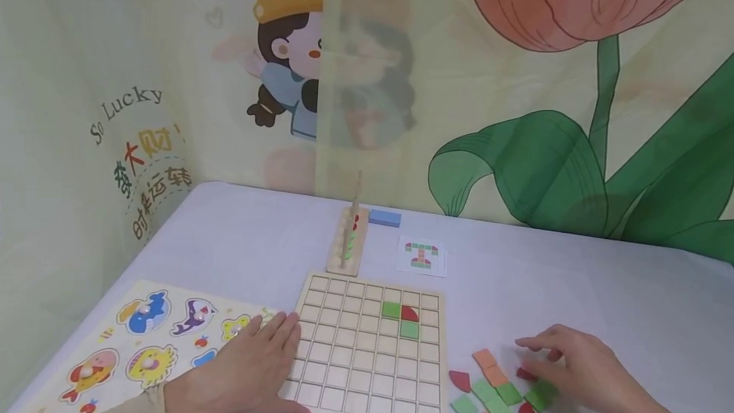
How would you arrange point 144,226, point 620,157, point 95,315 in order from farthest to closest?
point 144,226 > point 620,157 > point 95,315

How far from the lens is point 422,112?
581 millimetres

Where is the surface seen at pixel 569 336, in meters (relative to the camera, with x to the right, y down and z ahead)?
(0.241, 0.173, 0.430)

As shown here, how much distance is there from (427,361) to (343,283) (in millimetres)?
175

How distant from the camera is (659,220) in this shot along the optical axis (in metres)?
0.671

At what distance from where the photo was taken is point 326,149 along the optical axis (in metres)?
0.655

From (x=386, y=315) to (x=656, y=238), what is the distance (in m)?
0.566

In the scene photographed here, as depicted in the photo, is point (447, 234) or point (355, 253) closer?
point (355, 253)

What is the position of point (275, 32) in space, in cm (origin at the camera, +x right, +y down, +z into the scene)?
(-13.3, -28.1, 51.9)

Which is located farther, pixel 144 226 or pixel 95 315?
pixel 144 226

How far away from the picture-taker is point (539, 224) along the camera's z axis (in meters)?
0.738

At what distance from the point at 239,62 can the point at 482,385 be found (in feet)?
2.021

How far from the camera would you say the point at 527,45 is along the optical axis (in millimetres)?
491

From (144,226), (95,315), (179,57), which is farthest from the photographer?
(144,226)

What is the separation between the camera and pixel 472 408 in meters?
0.436

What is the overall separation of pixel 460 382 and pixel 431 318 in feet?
0.329

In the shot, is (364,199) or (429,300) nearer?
(429,300)

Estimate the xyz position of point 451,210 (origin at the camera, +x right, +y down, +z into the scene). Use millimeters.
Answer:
(168, 9, 718)

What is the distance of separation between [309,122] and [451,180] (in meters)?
0.285

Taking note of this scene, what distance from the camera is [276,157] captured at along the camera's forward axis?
67.7 cm

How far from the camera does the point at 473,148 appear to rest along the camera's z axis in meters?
0.620

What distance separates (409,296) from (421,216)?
0.669 ft

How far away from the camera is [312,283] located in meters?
0.555
